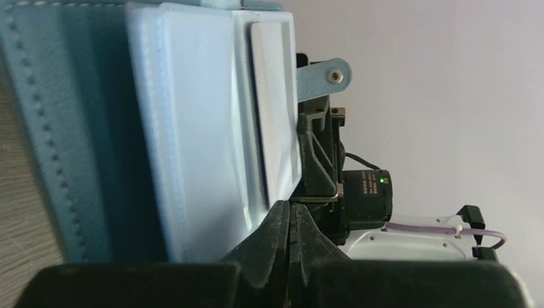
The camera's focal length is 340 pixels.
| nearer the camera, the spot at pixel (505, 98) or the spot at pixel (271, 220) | spot at pixel (271, 220) |
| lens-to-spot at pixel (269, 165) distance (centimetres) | 16 |
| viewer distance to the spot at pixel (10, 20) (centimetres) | 7 |
